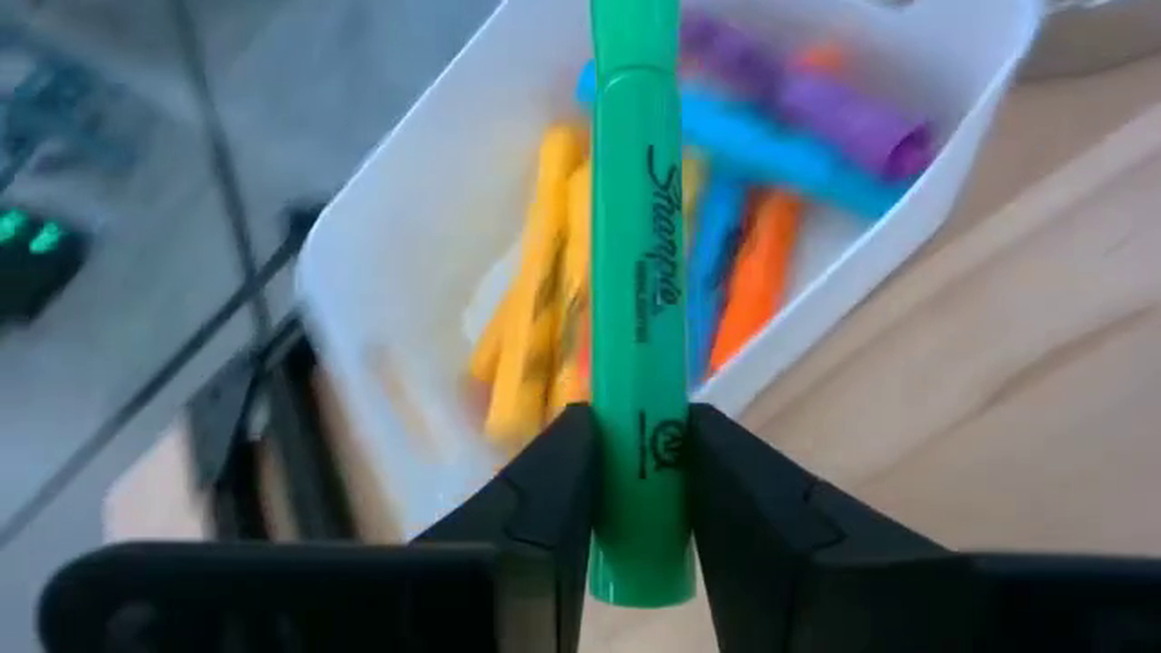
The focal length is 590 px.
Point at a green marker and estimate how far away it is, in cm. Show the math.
Pixel: (635, 272)
Edges: (592, 304), (684, 304)
Span in the image = 684 - 592 = 92 px
True span ≈ 1.6 cm
Depth = focal length · true span / span in the image = 590 · 1.6 / 92 = 10.3 cm
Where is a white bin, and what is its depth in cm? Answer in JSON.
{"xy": [390, 272], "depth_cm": 22.6}
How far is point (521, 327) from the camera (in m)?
0.22
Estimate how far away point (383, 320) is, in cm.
21.5
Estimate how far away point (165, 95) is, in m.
2.34
